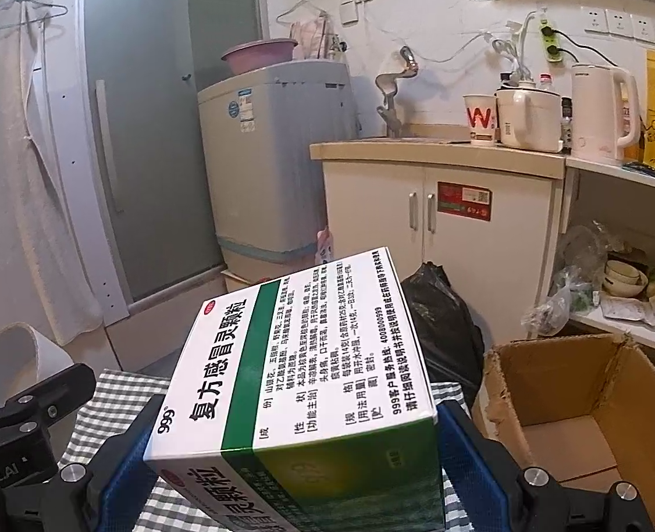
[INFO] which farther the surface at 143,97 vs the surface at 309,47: the surface at 309,47
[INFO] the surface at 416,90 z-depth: 1208 mm
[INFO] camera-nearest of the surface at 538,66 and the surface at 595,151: the surface at 595,151
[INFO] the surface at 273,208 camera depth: 1165 mm
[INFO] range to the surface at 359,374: 85 mm
